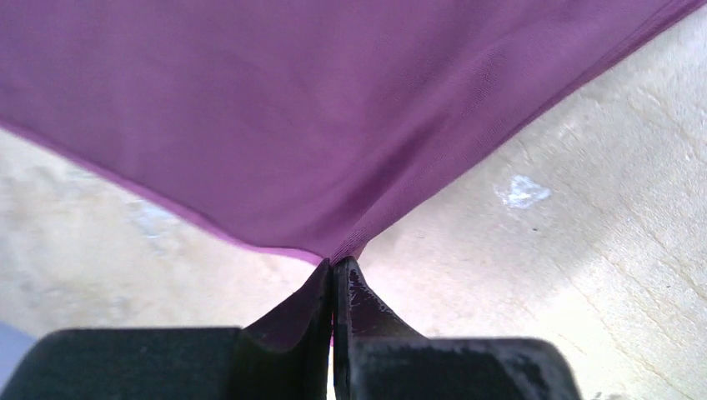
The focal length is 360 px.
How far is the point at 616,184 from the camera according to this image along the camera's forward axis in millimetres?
153

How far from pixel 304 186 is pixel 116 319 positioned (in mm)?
223

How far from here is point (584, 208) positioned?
16.1cm

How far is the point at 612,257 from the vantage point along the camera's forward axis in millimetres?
169

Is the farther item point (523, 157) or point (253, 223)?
point (253, 223)

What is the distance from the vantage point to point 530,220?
0.555 feet

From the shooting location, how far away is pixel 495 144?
0.144 m

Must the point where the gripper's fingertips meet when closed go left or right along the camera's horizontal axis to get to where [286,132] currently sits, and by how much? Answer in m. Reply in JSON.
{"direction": "left", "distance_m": 0.027}

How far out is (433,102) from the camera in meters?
0.143

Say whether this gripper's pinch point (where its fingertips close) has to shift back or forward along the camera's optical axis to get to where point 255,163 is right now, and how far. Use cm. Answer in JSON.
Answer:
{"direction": "forward", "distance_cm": 3.9}

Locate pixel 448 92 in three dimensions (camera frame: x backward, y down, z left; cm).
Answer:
(-13.9, -4.3, -3.5)

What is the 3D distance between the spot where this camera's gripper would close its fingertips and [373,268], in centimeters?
5.9

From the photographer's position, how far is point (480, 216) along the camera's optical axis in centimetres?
17.4

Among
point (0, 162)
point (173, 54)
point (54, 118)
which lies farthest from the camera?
point (0, 162)

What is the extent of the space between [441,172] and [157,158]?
0.511 feet

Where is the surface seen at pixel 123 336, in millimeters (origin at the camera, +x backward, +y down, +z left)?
(-34, 13, 22)

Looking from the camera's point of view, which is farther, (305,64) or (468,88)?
(305,64)

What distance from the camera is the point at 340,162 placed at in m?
0.172

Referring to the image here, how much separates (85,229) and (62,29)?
0.131 meters

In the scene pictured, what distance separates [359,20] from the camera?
0.466 feet

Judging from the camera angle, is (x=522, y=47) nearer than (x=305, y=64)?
Yes

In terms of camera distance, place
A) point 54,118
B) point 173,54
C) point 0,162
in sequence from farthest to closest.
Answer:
point 0,162, point 54,118, point 173,54

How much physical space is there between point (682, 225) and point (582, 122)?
0.219ft

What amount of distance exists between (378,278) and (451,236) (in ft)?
0.167

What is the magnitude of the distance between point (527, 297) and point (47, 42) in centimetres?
28.1

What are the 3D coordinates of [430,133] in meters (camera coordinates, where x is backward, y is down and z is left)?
(-0.146, -0.029, -0.029)

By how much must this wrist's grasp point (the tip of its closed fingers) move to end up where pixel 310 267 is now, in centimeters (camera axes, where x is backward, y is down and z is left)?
(-6.6, 1.3, 2.1)
